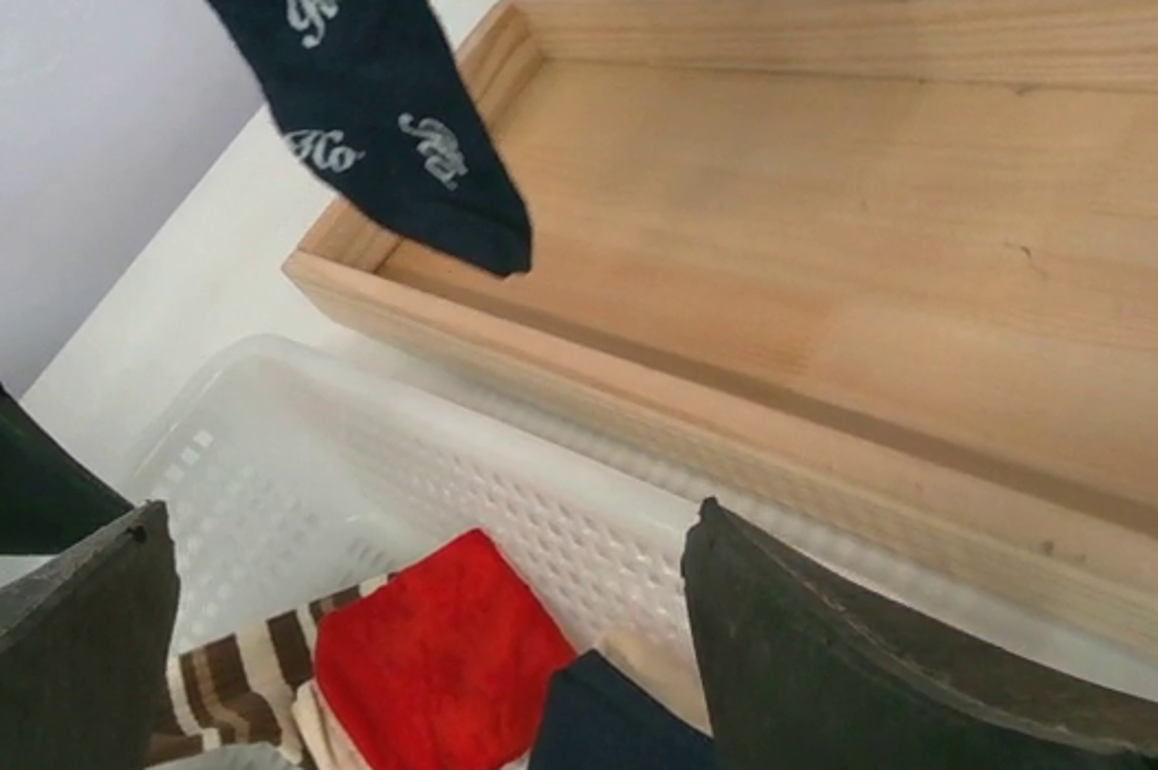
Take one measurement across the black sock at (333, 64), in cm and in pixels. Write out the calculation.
True size ≈ 5.6 cm
Edges: (271, 108), (426, 0)
Size in pixels = √((426 - 271)² + (108 - 0)²) = 189 px
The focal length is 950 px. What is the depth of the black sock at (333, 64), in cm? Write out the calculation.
Distance = focal length · true size / size in pixels = 950 · 5.6 / 189 = 28.1 cm
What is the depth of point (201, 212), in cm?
76.8
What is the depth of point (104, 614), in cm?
11.4
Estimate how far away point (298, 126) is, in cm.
28.7
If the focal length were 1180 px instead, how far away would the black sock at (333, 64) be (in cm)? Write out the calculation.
Distance = focal length · true size / size in pixels = 1180 · 5.6 / 189 = 35.0 cm
